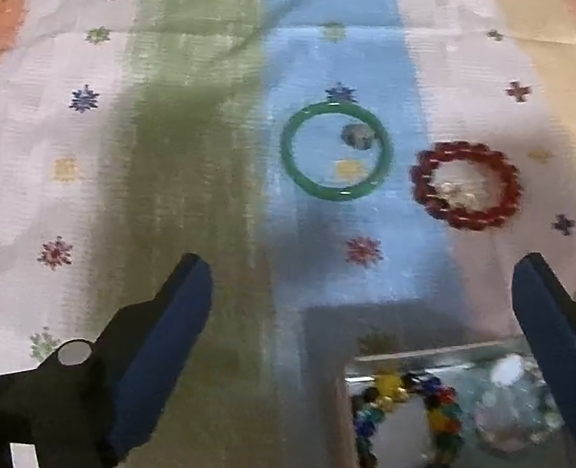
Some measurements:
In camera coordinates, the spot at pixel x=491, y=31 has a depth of 35.0 centimeters.
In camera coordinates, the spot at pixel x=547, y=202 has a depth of 29.5 centimeters.
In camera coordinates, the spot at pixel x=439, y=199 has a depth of 29.6 centimeters.
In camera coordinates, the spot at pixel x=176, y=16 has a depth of 34.3 centimeters.
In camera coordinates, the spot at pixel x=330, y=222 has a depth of 28.8 centimeters.
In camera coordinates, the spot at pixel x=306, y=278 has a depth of 27.4 centimeters.
